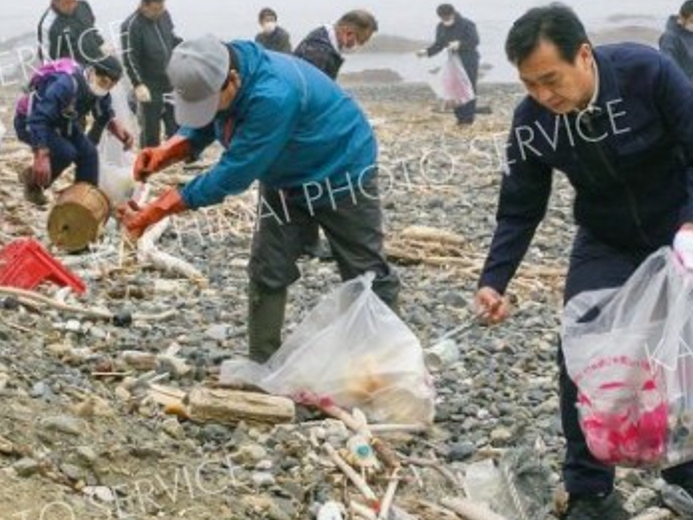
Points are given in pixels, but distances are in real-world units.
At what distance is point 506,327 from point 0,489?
384 cm

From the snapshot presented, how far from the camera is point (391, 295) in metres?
5.29

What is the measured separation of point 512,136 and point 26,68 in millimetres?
8823

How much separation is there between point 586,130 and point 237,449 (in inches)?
73.1

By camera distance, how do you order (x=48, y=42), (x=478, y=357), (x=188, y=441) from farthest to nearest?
(x=48, y=42), (x=478, y=357), (x=188, y=441)

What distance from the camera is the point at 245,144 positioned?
15.2ft

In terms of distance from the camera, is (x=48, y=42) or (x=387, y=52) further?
(x=387, y=52)

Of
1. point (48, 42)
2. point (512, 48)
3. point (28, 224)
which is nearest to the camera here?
point (512, 48)

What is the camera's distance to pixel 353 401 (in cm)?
489

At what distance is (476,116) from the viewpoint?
732 inches

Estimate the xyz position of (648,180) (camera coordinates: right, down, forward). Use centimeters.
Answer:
(100, -26, 378)

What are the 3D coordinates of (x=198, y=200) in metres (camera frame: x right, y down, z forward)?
(-0.61, -0.24, 4.69)

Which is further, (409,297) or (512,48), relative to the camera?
(409,297)

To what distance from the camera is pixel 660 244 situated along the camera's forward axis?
3845 millimetres

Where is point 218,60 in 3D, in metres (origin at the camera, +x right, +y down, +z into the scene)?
(-0.51, -0.78, 4.49)

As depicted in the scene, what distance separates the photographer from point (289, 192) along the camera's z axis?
199 inches

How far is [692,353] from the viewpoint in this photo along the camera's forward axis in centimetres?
369

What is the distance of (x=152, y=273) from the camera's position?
7361 millimetres

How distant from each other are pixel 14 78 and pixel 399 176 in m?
18.7

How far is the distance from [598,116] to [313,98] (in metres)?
1.61

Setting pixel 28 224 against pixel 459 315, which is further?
pixel 28 224

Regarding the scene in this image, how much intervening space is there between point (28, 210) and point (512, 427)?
213 inches

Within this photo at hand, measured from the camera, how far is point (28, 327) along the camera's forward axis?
569 centimetres
